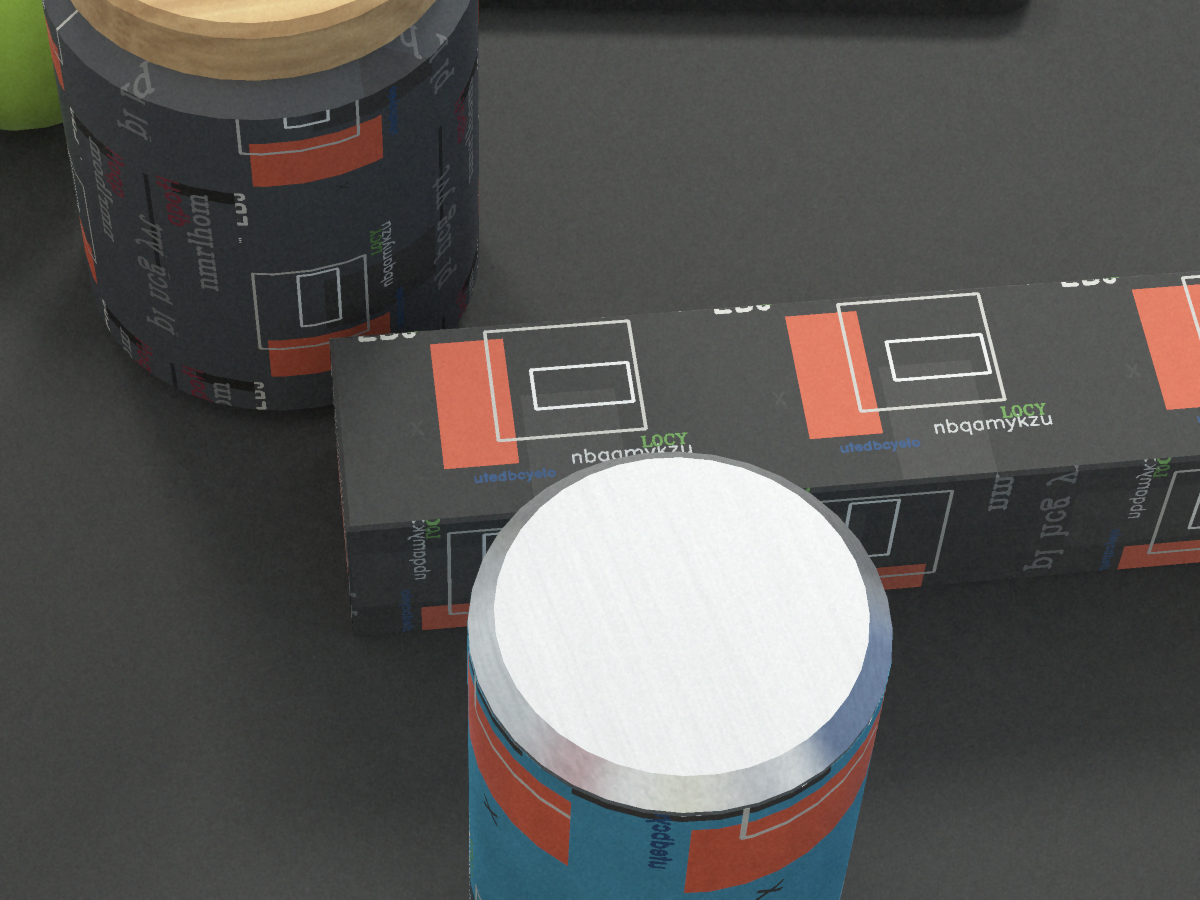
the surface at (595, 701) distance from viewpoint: 444 mm
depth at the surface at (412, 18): 547 mm
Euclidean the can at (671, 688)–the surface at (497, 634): 28 mm
